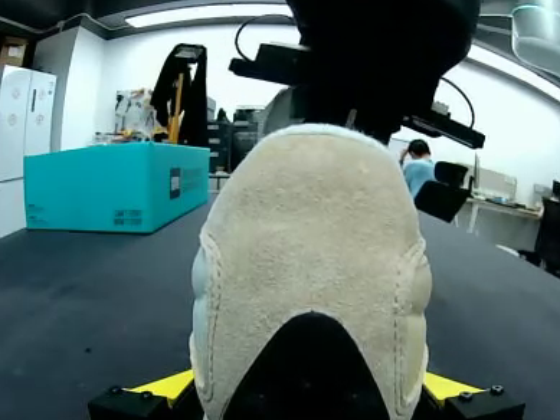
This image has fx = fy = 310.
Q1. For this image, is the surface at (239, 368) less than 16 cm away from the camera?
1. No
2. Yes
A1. 2

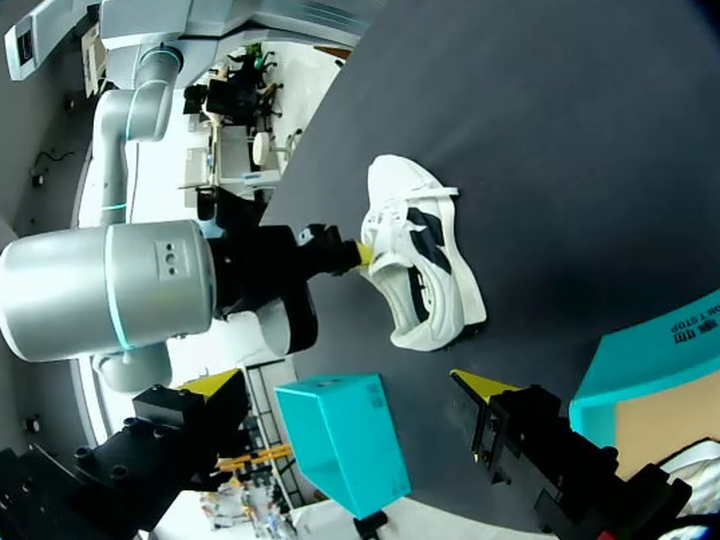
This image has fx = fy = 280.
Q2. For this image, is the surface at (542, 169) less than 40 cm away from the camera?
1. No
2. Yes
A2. 2

